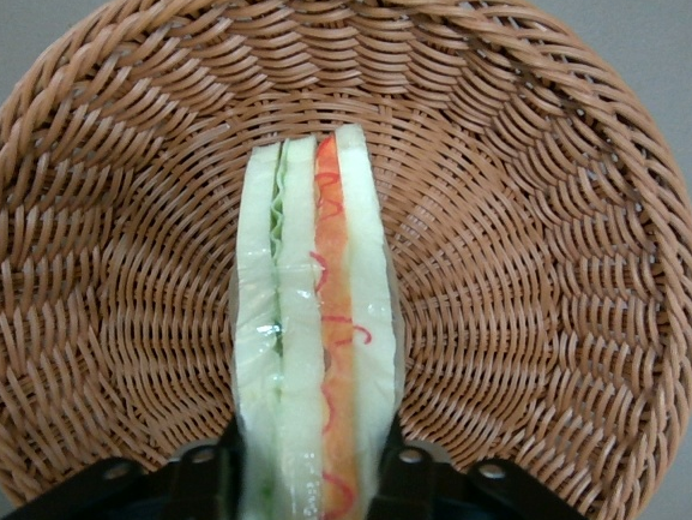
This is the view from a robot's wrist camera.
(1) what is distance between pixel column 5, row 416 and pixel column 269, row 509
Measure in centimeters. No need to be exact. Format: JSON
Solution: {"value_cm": 14}
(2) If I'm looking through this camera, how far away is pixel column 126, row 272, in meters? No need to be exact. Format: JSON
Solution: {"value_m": 0.22}
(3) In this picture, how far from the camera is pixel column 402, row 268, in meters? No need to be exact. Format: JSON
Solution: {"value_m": 0.22}
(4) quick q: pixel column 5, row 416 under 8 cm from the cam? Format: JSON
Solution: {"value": false}
